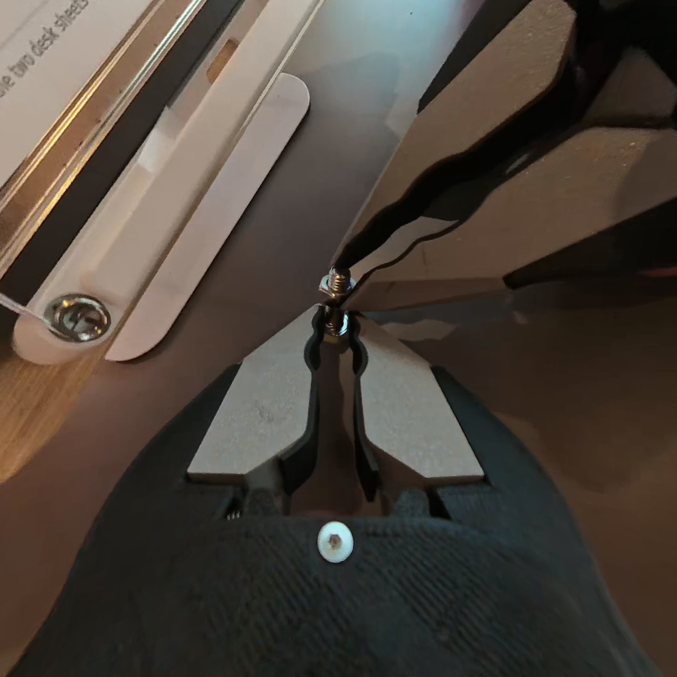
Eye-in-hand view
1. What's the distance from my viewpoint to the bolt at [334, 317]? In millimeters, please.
About 136 millimeters.
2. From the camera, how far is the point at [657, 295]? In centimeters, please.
About 14.1 centimeters.
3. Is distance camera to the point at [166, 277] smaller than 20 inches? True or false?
True.
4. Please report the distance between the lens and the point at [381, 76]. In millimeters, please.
About 203 millimeters.
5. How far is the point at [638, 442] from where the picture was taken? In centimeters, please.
About 12.7 centimeters.
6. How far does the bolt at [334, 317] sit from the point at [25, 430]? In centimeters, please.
About 10.6 centimeters.
